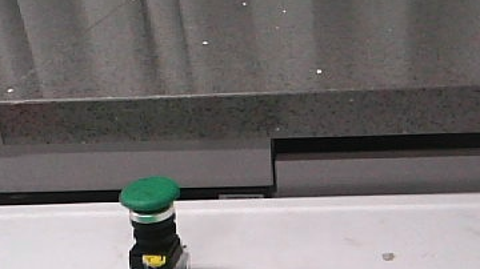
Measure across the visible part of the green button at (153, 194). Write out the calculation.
Actual span ~ 3.7 cm
Endpoints: (120, 194), (178, 194)
Span in the image = 178 - 120 = 58 px
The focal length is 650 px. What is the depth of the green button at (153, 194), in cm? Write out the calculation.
Distance = focal length * actual span / span in the image = 650 * 3.7 / 58 = 41.5 cm
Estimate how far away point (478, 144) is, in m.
0.53
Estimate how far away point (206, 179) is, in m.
0.57
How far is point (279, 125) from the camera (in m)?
0.52
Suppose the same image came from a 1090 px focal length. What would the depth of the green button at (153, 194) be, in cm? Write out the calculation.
Distance = focal length * actual span / span in the image = 1090 * 3.7 / 58 = 69.5 cm
